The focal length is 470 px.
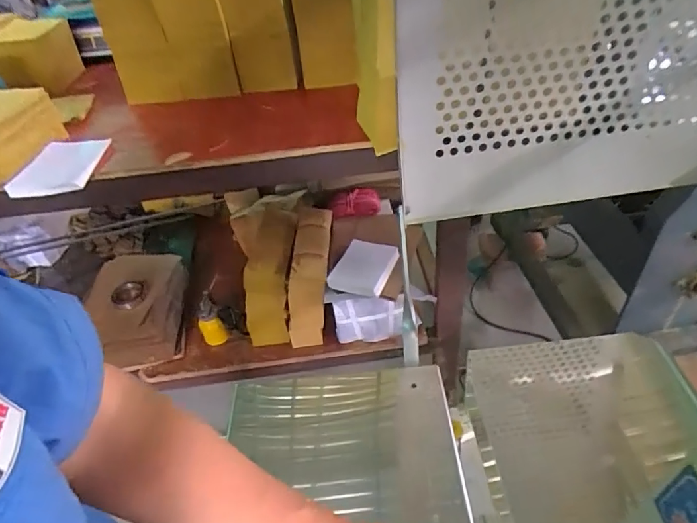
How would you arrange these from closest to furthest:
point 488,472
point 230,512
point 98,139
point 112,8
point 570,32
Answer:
point 230,512 → point 570,32 → point 98,139 → point 112,8 → point 488,472

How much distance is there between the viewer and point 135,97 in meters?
1.034

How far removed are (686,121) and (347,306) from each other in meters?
0.671

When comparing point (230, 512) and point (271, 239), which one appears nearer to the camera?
point (230, 512)

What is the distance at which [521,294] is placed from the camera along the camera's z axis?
169.0cm

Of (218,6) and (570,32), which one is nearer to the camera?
(570,32)

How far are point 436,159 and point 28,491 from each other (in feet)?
1.830

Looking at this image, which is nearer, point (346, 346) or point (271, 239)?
point (346, 346)

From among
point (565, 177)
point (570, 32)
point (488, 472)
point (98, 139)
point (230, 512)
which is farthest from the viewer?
point (488, 472)

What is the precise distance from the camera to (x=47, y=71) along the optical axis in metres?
0.969

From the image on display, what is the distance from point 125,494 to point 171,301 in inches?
31.87

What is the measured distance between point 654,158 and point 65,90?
1.068 metres

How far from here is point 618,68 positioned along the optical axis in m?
0.589

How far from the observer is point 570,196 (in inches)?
26.10

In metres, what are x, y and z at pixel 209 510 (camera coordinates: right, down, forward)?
(-0.096, 0.172, 0.327)

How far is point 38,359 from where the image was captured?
10.31 inches

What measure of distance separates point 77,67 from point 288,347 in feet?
2.519

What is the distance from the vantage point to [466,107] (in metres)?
0.601

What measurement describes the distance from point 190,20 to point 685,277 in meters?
1.223

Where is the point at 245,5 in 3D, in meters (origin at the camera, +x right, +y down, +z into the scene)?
(-0.174, -0.434, 0.800)

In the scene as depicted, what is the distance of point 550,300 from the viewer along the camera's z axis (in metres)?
1.654

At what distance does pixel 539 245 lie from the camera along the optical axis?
162.3 cm

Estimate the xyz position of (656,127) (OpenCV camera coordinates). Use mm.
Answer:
(434, -188, 644)
